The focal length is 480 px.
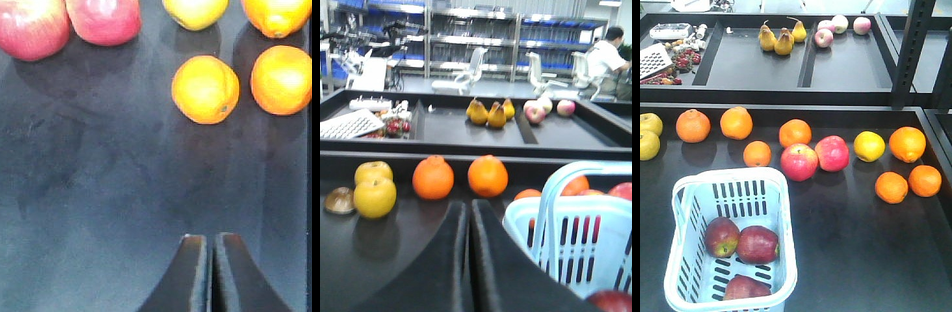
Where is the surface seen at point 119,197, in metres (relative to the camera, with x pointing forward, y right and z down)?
(0.515, -0.037, 0.044)

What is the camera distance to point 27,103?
0.59 metres

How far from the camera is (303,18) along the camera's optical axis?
1.874 ft

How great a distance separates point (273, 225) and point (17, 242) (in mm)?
256

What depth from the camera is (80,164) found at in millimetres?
540

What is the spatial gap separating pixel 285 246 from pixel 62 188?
0.24m

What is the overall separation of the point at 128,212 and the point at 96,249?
48 millimetres

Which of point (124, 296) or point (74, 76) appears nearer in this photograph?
point (124, 296)

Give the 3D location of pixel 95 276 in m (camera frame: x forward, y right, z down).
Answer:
(0.474, -0.057, 0.115)

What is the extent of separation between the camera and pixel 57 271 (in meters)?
0.48

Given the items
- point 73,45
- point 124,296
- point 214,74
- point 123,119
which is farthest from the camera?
point 73,45

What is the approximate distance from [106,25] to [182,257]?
0.50m

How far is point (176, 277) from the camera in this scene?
9.4cm

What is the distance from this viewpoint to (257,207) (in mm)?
495

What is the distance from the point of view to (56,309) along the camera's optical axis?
0.46 m

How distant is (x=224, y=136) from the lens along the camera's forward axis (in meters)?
0.54

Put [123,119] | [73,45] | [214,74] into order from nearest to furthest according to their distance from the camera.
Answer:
[214,74], [123,119], [73,45]

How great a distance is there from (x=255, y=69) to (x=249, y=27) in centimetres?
12.6

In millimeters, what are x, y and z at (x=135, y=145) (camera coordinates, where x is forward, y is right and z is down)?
(547, -23, -11)

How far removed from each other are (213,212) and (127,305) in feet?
0.41

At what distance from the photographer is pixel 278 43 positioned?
60.5cm

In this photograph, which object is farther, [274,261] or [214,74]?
[214,74]
